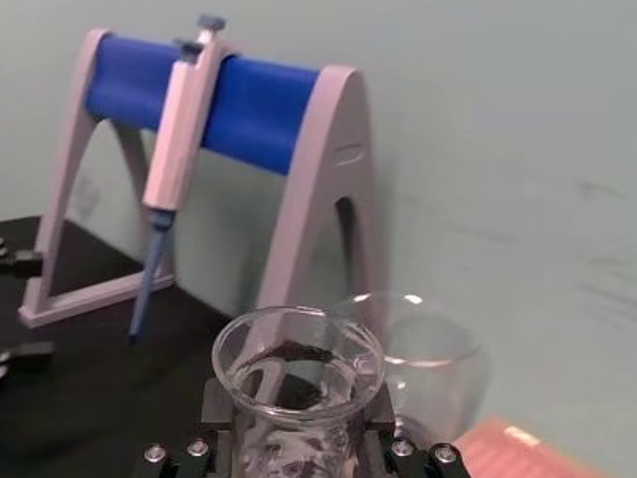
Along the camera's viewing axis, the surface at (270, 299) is 39cm out.
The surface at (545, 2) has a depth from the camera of 37cm.
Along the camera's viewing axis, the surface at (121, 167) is 74cm out.
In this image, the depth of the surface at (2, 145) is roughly 97cm.
